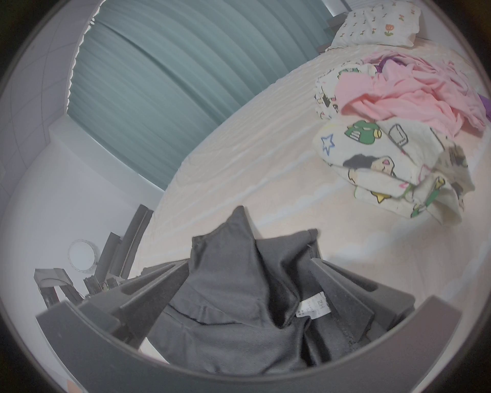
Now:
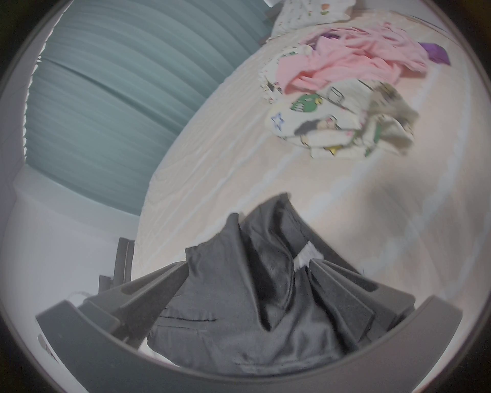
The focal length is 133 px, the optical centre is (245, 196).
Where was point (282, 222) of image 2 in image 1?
[301, 260]
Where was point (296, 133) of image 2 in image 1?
[345, 165]
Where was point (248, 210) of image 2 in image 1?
[269, 231]
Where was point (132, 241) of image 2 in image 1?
[151, 211]
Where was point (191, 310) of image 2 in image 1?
[183, 303]
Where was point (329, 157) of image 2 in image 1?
[373, 203]
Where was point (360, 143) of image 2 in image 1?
[410, 199]
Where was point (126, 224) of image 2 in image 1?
[150, 195]
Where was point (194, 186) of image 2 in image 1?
[222, 183]
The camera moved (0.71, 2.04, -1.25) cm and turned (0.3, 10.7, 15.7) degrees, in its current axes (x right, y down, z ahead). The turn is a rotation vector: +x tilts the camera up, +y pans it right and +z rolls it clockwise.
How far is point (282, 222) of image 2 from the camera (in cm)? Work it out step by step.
Match in image 1: (301, 260)
Lens distortion: too large to triangulate
Depth by eye ≈ 14.4 cm
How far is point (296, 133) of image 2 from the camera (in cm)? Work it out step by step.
Match in image 1: (345, 165)
Lens distortion: too large to triangulate
Depth by eye ≈ 14.8 cm
